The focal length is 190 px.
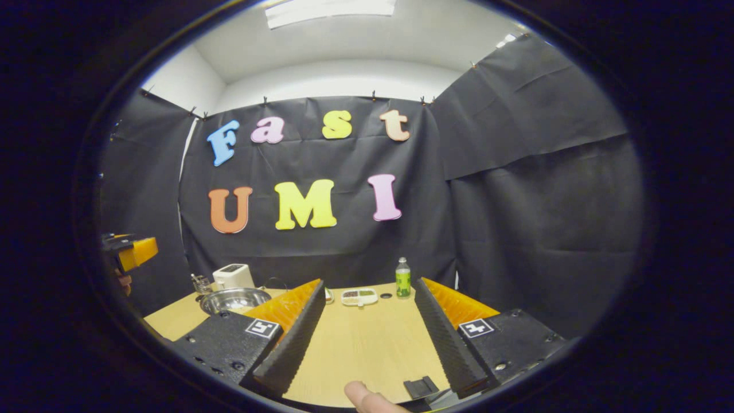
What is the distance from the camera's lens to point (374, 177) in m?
1.098

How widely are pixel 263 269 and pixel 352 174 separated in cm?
85.3

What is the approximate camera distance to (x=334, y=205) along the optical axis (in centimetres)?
106.1

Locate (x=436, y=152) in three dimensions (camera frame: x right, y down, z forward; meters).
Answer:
(0.467, -0.452, 1.140)

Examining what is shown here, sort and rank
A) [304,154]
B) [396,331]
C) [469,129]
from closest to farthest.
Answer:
[396,331], [469,129], [304,154]

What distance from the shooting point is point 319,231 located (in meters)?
1.039

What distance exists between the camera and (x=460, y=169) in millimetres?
983

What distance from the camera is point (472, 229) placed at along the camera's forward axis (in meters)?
0.927

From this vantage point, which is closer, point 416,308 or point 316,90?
point 416,308

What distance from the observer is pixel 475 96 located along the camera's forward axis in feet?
2.370

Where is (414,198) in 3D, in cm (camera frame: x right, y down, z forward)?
(29.1, -8.5, 112.2)

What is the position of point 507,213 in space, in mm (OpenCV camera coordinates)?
(645, 15, 676)

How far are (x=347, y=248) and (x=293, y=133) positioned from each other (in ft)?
2.916

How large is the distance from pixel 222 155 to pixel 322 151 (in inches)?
27.08

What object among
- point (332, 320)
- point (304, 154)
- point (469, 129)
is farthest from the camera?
point (304, 154)

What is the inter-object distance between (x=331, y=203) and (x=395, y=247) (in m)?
0.490

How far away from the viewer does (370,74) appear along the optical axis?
1.267 m

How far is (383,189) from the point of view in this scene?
1.098m

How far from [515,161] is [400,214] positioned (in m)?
0.732

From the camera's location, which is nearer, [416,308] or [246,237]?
[416,308]

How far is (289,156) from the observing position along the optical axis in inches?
40.30

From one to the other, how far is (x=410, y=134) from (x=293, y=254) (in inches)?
44.98

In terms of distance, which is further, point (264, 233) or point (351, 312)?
point (264, 233)
